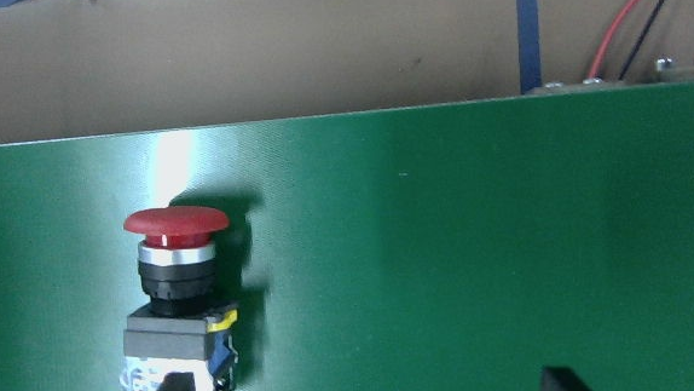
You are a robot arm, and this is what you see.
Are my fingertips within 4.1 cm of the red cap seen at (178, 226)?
no

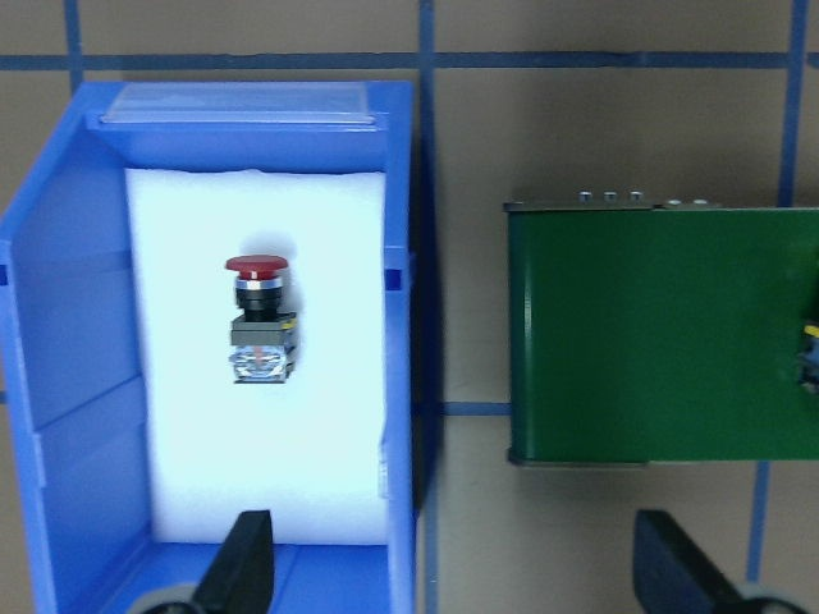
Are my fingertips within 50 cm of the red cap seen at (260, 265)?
yes

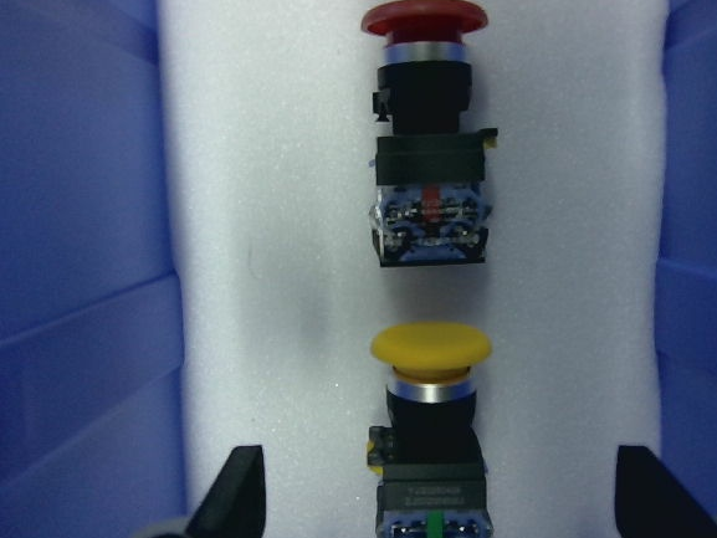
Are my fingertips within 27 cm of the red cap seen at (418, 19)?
yes

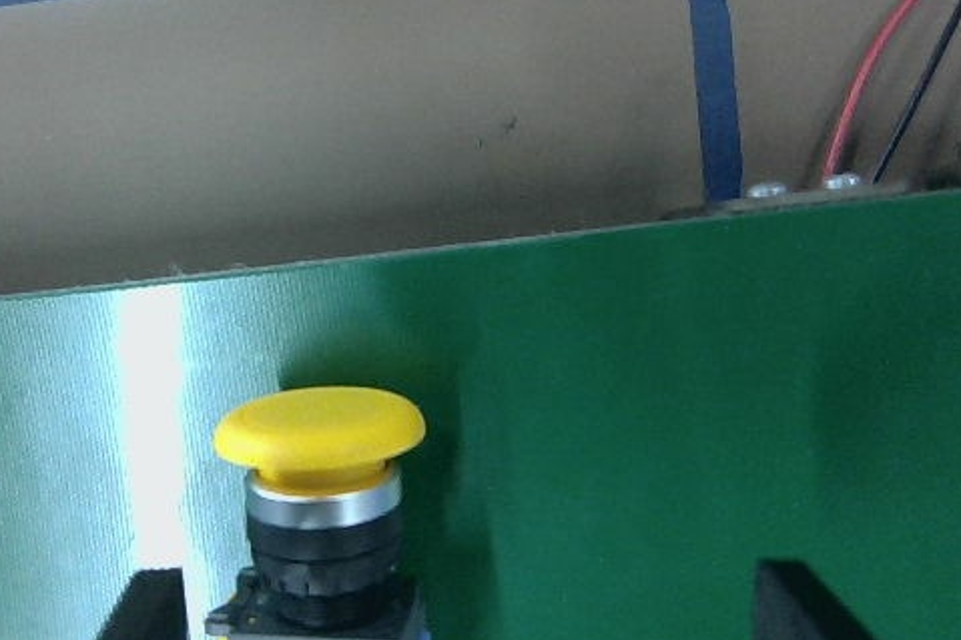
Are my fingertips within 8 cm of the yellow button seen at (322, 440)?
yes

